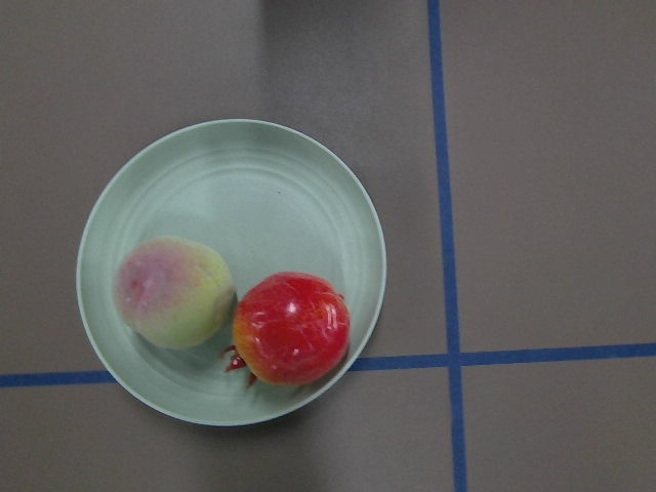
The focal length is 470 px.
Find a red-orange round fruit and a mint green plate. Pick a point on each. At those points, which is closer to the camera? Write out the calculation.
Red-orange round fruit: pixel (292, 320), depth ≈ 29.7 cm
Mint green plate: pixel (249, 189), depth ≈ 38.0 cm
Comparison: 29.7 < 38.0
Closer: red-orange round fruit
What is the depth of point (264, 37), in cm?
40.2
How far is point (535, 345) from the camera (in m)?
0.370
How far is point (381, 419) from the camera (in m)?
0.365
